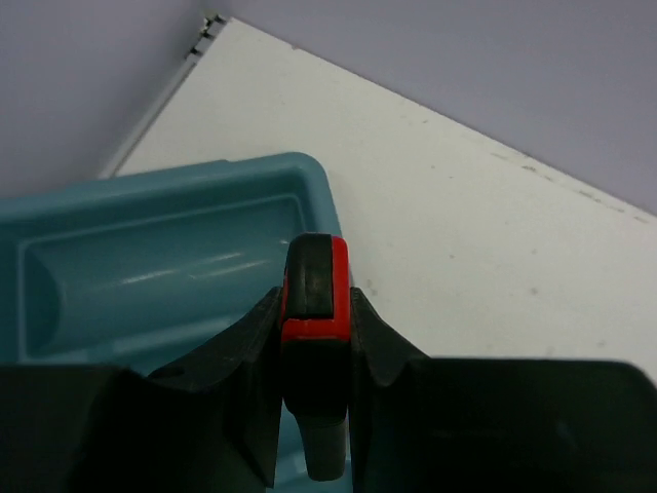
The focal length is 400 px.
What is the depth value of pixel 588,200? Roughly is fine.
48 cm or so.
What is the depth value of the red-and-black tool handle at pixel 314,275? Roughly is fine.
12 cm or so.
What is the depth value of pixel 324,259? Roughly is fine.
12 cm or so.
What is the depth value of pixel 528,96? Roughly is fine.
42 cm or so.
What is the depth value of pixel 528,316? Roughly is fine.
43 cm or so.
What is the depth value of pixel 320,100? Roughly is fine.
48 cm or so.
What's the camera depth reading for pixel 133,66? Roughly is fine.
44 cm.
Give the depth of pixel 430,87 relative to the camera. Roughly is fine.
47 cm, roughly.
